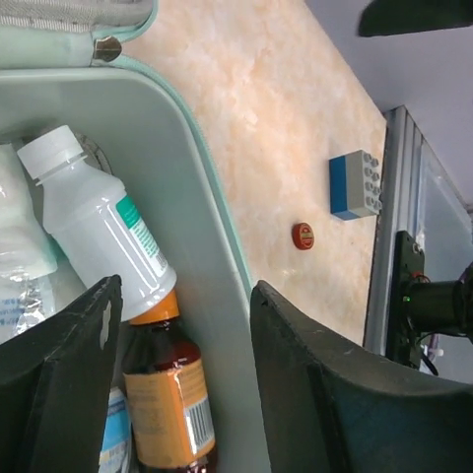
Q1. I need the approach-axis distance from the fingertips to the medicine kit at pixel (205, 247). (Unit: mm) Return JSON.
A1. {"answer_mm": 58}

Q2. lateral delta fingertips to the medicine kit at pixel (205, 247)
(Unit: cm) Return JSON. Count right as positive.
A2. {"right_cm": 1.2}

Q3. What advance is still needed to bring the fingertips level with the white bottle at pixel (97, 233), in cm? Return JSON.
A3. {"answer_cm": 5.3}

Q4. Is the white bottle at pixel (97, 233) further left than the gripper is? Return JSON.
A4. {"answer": true}

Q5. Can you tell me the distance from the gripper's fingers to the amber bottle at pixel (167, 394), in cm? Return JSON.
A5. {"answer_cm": 9.3}

